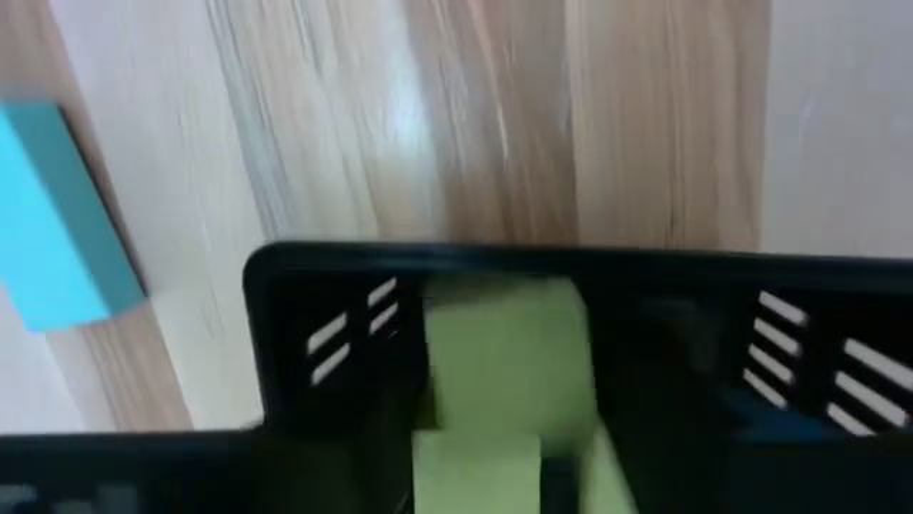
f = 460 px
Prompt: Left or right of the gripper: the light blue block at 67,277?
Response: left

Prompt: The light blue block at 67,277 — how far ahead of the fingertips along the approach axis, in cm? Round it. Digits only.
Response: 2

